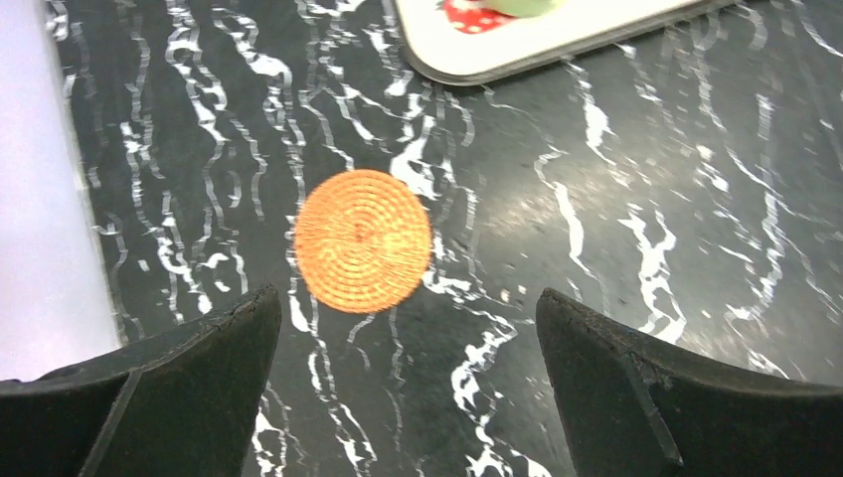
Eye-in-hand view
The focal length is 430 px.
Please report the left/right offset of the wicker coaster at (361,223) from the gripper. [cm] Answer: Left: 3.4 centimeters
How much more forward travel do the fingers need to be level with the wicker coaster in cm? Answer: 12.1 centimeters
